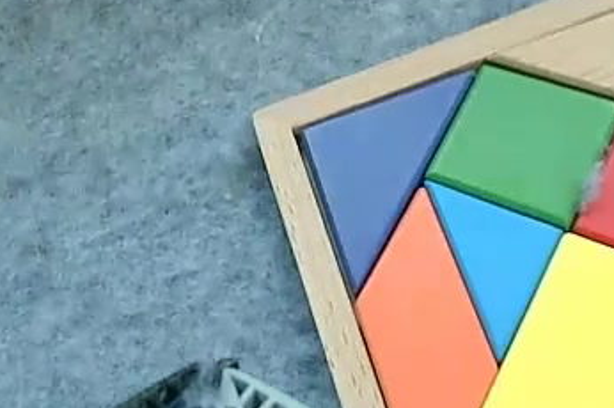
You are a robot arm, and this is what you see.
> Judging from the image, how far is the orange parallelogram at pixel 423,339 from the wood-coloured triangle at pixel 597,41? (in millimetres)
about 90mm
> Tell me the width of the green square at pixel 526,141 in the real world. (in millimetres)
about 34mm
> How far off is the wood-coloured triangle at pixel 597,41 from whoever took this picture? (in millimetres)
about 203mm
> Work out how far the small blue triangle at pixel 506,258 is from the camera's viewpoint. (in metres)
about 0.185m
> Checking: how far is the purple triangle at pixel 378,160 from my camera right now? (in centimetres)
about 20.3cm
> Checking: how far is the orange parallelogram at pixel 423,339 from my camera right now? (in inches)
about 7.2in
